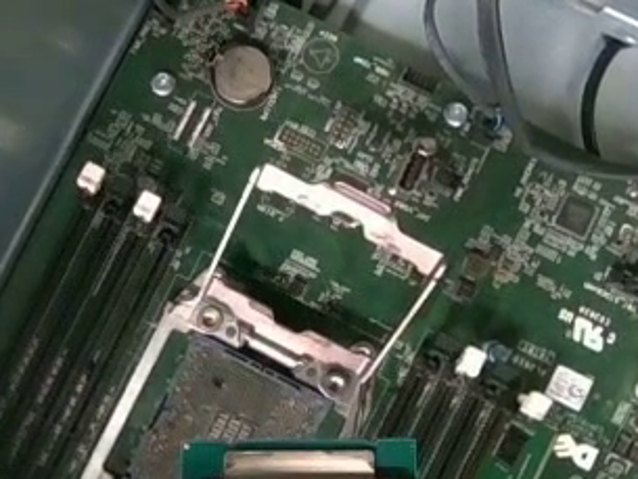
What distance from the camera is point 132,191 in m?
0.27

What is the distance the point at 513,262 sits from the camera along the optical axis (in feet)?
0.94

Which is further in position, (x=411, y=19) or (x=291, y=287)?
(x=411, y=19)

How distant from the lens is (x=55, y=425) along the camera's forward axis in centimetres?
27.5

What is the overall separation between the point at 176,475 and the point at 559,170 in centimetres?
16.5

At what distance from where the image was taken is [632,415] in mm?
287

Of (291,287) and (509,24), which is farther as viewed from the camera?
(509,24)

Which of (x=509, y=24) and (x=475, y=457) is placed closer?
(x=475, y=457)

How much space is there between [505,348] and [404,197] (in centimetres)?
6.0

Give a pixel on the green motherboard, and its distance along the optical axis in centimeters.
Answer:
(595, 388), 28.7 centimeters

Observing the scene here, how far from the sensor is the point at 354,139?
0.936ft

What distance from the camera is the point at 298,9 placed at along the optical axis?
0.939 ft

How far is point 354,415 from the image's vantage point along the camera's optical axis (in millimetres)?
277

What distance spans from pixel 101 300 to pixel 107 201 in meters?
0.03

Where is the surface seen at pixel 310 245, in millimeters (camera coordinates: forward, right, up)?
(283, -3, -2)

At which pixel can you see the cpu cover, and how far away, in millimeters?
[335,206], 284 millimeters

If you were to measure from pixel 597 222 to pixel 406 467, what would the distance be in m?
0.15

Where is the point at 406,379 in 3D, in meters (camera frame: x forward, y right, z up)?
(0.278, 0.028, -0.046)

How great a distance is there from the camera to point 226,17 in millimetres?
284
